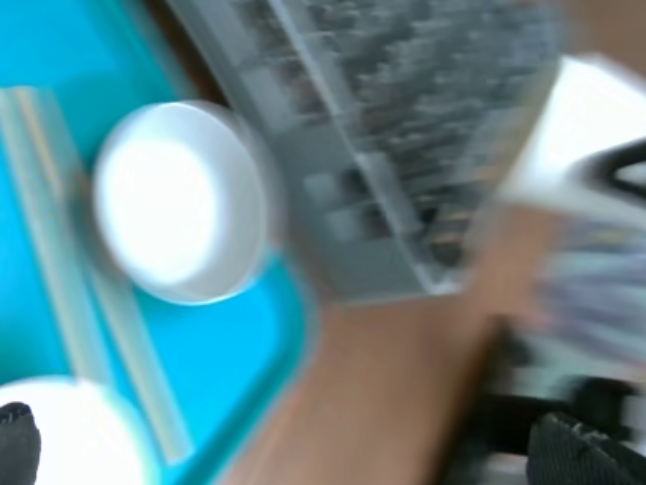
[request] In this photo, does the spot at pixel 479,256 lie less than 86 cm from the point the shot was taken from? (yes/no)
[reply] yes
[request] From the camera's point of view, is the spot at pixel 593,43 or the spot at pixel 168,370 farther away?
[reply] the spot at pixel 593,43
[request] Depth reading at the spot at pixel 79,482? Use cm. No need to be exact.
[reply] 25 cm
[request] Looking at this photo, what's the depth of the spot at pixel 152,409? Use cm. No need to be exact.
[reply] 31 cm
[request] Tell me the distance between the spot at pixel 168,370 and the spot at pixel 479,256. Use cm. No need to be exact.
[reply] 45 cm
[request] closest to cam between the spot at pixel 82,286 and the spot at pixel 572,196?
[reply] the spot at pixel 82,286
